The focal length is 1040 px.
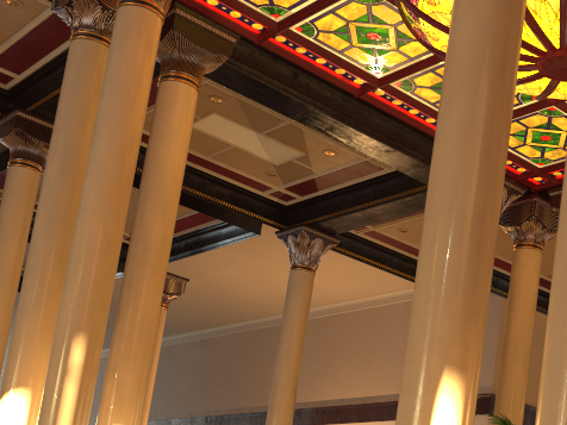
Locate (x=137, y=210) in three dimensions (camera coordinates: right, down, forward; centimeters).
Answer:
(-125, 0, 936)

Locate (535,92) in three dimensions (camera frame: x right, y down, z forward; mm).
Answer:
(2253, -1088, 9545)

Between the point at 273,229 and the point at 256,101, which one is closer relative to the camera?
the point at 256,101

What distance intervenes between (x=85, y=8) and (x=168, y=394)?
15.6 meters

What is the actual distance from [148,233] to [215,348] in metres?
13.8

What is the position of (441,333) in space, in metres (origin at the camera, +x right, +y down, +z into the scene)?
(0.68, 0.52, 4.47)

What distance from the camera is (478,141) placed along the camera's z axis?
477 cm

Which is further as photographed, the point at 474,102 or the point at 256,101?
the point at 256,101

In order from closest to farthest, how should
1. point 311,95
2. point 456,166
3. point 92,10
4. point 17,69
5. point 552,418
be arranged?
point 552,418
point 456,166
point 92,10
point 311,95
point 17,69

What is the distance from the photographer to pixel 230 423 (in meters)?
21.3

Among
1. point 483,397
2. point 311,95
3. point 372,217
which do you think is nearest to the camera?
point 311,95

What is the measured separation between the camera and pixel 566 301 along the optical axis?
12.8ft

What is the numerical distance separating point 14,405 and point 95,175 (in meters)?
1.87

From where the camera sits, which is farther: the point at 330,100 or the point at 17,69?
the point at 17,69

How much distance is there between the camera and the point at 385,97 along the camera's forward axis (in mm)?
11162

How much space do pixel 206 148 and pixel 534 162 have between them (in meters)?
4.01

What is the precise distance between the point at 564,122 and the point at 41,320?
570 cm

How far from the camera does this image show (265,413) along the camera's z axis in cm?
2036

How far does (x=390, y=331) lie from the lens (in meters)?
18.1

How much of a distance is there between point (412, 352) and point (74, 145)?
509 centimetres

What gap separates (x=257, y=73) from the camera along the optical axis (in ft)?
35.0

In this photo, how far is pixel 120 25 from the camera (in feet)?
28.2

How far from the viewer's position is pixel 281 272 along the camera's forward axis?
18.2 m
